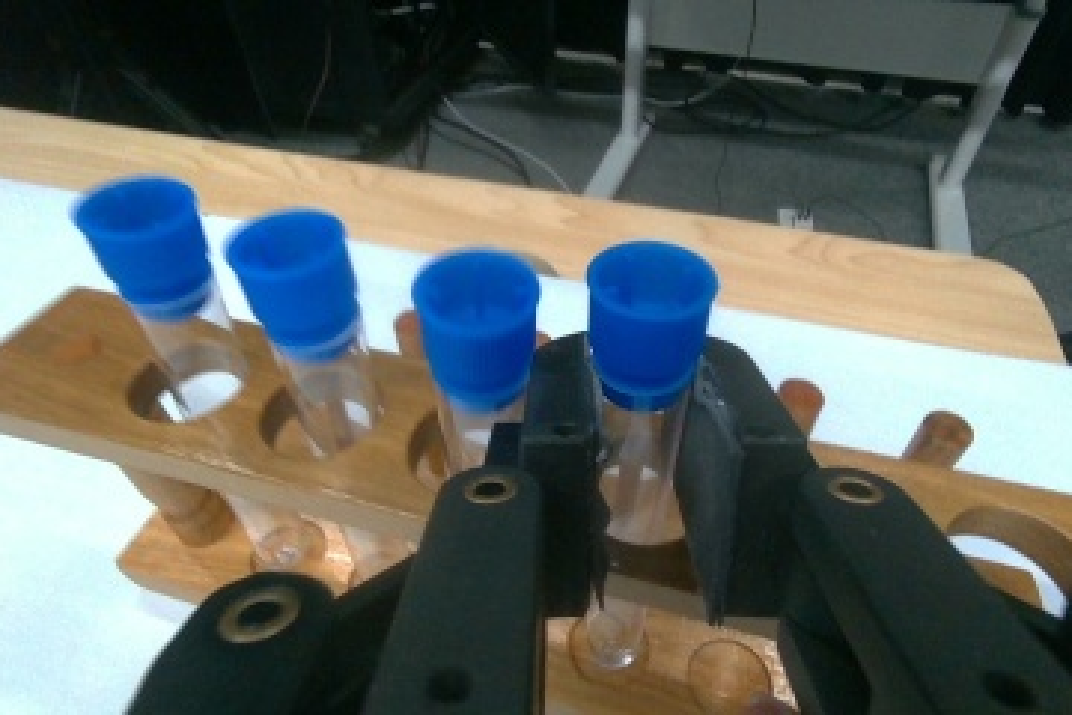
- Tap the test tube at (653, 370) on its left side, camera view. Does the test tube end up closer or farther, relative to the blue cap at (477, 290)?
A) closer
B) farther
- B) farther
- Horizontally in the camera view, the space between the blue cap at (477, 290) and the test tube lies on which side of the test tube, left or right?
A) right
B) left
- B) left
